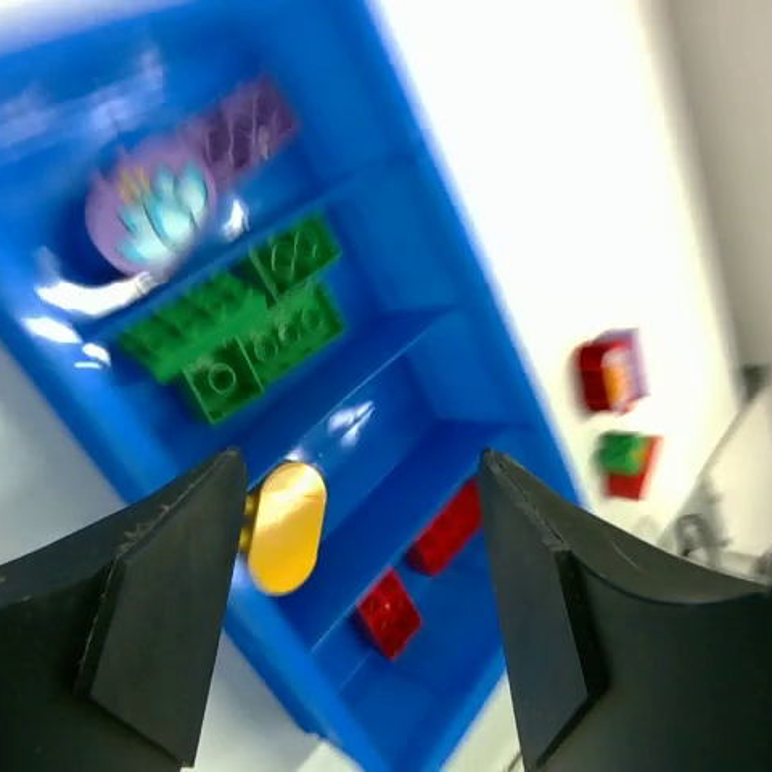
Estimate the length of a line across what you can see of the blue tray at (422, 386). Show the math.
True size ~ 20.5 cm
Edge pixels: (107, 477), (455, 209)
Apparent size = sqrt((455 - 107)**2 + (477 - 209)**2) = 439 px
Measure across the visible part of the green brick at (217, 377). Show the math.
True size ~ 3.1 cm
Edge pixels: (204, 354), (236, 410)
Apparent size = sqrt((236 - 204)**2 + (410 - 354)**2) = 64 px
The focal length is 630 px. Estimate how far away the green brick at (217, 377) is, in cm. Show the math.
Depth = focal length * true size / apparent size = 630 * 3.1 / 64 = 30.5 cm
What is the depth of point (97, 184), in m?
0.254
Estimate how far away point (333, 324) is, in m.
0.350
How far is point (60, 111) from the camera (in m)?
0.265
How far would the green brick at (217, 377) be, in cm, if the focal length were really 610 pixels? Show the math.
Depth = focal length * true size / apparent size = 610 * 3.1 / 64 = 29.5 cm
